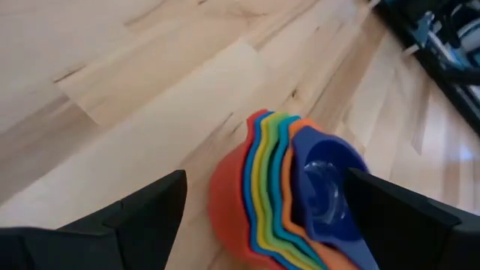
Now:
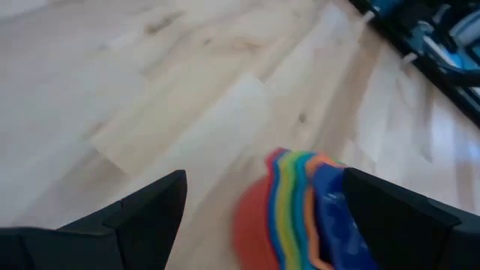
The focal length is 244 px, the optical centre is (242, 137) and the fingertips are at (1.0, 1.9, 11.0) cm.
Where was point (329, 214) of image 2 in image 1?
[307, 180]
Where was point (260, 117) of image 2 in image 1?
[250, 86]
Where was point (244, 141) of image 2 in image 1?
[230, 107]
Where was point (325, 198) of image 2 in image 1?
[304, 163]
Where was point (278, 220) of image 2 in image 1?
[252, 180]
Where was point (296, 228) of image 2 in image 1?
[272, 190]
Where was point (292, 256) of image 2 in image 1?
[264, 217]
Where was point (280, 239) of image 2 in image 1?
[252, 199]
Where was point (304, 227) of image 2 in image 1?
[280, 189]
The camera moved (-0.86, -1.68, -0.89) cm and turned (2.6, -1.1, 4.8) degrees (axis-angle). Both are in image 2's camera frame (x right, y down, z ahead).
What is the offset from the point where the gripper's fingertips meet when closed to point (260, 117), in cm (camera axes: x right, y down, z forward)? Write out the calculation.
Same point in image 1: (250, 86)
Lens distortion: small
Corrected for the turn = (250, 86) rotated by (-2.6, 1.1, -4.8) degrees = (251, 97)
Disparity in y = 97 - 117 = -20 px
Pixels from centre = 97 - 137 = -40 px
Depth = (focal length * move down - pixels from centre * move ahead) / disparity = (244 * (-1.68) - (-40) * (-0.89)) / (-20) = (-409.92 - 35.6) / (-20) = -445.52 / (-20) = 22.3 cm
Right of the camera = (x - centre x) * depth / focal length = (260 - 242) * 22.3 / 244 = 1.6 cm
Down from the camera = (y - centre y) * depth / focal length = (117 - 137) * 22.3 / 244 = -1.8 cm
Offset = (right, down, depth) - fingertips = (1.6, -1.8, 22.3) - (1.0, 1.9, 11.0) = (0.6, -3.7, 11.3) cm
Would closing now pinch that exact spot? no
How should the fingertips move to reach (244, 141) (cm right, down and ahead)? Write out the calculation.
Same point in image 1: (230, 107)
Lens distortion: small
Corrected for the turn = (230, 107) rotated by (-2.6, 1.1, -4.8) degrees = (233, 119)
Disparity in y = 119 - 141 = -22 px
Pixels from centre = 119 - 137 = -18 px
Depth = (focal length * move down - pixels from centre * move ahead) / disparity = (244 * (-1.68) - (-18) * (-0.89)) / (-22) = (-409.92 - 16.02) / (-22) = -425.94 / (-22) = 19.4 cm
Right of the camera = (x - centre x) * depth / focal length = (244 - 242) * 19.4 / 244 = 0.2 cm
Down from the camera = (y - centre y) * depth / focal length = (141 - 137) * 19.4 / 244 = 0.3 cm
Offset = (right, down, depth) - fingertips = (0.2, 0.3, 19.4) - (1.0, 1.9, 11.0) = (-0.8, -1.6, 8.4) cm
Would closing now pinch that exact spot? no
